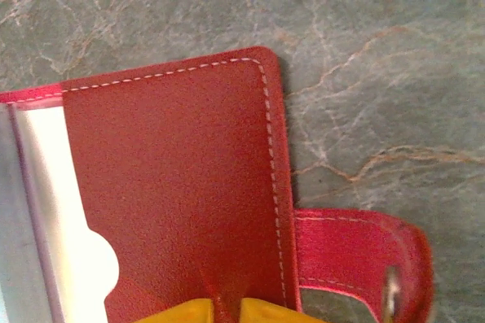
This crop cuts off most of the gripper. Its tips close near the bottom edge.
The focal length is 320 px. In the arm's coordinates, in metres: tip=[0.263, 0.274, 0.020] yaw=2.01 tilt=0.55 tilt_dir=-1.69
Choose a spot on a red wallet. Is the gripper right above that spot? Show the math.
Red wallet: pixel (179, 142)
Where the gripper would land: (228, 312)
Offset right in the image: about -0.013 m
Offset up in the image: about 0.049 m
Image right, in the arm's axes = (cos(yaw), sin(yaw)) = (cos(2.01), sin(2.01)) = (-0.425, 0.905)
Image up, in the arm's axes = (-sin(yaw), cos(yaw)) = (-0.905, -0.425)
Move = offset right * image right + offset up * image up = -0.013 * (-0.425, 0.905) + 0.049 * (-0.905, -0.425) = (-0.039, -0.033) m
Target = tip + move = (0.263, 0.274) + (-0.039, -0.033) = (0.224, 0.241) m
Length of the move = sqrt((-0.039)^2 + (-0.033)^2) = 0.051 m
Lined up (within 0.02 m)? 0.051 >= 0.02, so no
